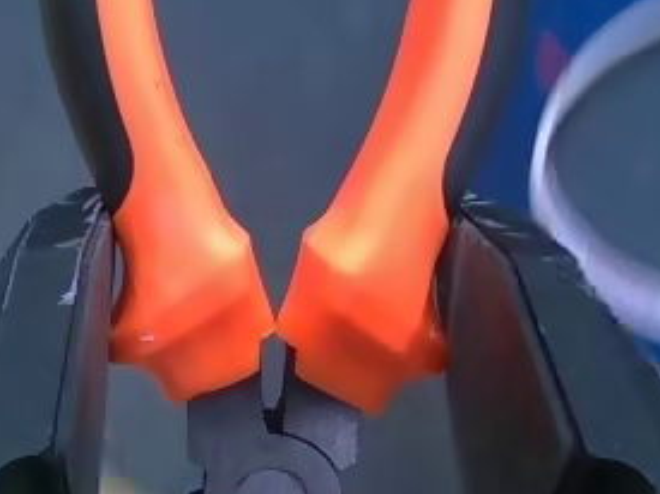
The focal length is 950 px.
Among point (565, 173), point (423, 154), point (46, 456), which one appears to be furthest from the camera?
point (565, 173)

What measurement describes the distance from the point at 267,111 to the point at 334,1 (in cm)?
3.6

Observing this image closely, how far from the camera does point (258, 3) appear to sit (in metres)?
0.229

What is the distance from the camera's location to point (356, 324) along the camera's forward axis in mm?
111

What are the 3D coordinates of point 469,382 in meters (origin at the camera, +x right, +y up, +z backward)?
(0.014, -0.014, -0.105)

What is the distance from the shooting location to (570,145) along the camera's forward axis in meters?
0.218

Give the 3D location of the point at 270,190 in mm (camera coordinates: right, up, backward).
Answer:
(-16, 16, -257)

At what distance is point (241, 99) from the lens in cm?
24.4

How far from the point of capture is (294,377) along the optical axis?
0.115m

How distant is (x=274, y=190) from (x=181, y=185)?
151 mm

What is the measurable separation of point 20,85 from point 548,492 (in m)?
0.219

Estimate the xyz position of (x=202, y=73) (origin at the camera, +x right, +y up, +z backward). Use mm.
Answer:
(-33, 45, -243)

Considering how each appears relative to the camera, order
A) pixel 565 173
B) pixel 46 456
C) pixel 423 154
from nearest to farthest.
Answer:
pixel 46 456 < pixel 423 154 < pixel 565 173

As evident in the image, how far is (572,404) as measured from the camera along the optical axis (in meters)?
0.083

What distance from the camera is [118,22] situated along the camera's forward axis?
10.1cm

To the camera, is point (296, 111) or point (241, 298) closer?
point (241, 298)

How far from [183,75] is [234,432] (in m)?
0.149

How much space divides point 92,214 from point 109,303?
0.010m

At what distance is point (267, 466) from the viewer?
0.380ft

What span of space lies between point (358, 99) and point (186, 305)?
13.7 cm

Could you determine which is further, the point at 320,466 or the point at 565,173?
the point at 565,173

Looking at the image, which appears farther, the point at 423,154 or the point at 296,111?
the point at 296,111

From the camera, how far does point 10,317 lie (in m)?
0.084
